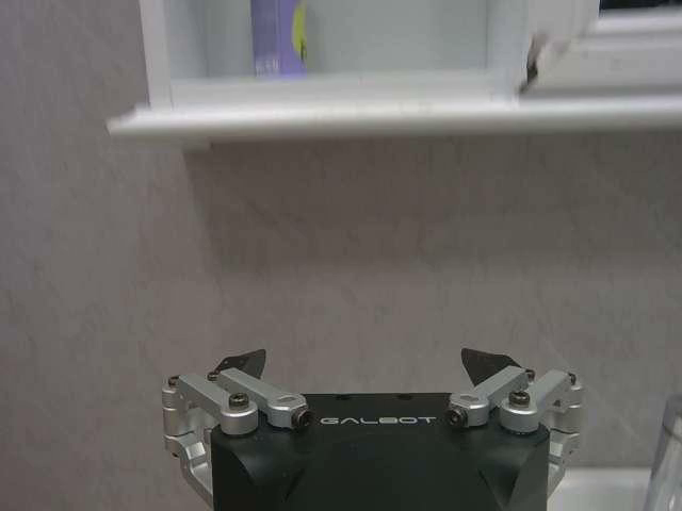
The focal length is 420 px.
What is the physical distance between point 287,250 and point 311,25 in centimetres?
24.6

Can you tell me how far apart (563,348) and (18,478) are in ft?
2.42

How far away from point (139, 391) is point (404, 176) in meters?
0.43

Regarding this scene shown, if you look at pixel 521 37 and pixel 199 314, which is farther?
pixel 199 314

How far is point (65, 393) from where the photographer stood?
540 millimetres

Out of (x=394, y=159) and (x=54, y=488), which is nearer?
(x=394, y=159)

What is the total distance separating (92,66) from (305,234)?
306 millimetres

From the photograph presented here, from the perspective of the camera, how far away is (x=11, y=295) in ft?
1.68

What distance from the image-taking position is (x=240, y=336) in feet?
1.69

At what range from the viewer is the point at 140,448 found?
1.805 feet

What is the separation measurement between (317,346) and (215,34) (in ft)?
1.21

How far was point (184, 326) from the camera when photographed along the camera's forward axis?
1.694 ft

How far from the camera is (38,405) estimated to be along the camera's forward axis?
543 mm

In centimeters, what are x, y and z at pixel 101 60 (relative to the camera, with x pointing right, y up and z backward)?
(-27.2, 22.6, -46.3)

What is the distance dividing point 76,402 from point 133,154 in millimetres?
333

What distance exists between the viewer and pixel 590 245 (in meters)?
0.48

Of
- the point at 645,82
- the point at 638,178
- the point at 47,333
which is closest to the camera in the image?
the point at 645,82

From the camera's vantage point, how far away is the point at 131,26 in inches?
17.78

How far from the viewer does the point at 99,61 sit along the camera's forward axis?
464 millimetres

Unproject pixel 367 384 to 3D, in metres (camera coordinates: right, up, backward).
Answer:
(0.029, -0.152, -0.515)

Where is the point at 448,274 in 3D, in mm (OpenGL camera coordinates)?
(123, -15, -495)

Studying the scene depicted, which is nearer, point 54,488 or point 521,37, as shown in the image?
point 521,37

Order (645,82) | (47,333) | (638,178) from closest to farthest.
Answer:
(645,82), (638,178), (47,333)
